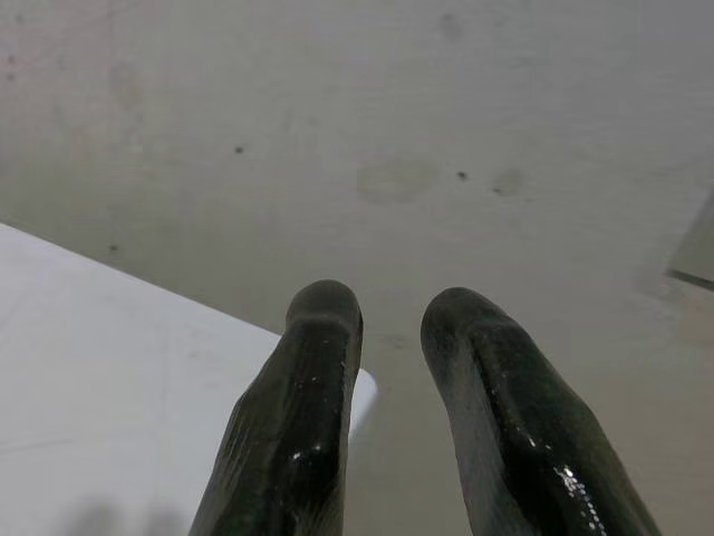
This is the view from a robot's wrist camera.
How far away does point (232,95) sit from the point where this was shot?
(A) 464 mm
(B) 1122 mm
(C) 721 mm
(A) 464 mm
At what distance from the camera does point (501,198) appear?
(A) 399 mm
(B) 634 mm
(A) 399 mm
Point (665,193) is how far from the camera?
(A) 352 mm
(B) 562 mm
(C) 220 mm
(A) 352 mm
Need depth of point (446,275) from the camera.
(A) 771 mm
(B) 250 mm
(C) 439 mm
(C) 439 mm
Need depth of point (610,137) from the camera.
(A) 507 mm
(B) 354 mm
(B) 354 mm
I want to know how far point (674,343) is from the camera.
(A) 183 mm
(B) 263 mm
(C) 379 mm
(C) 379 mm
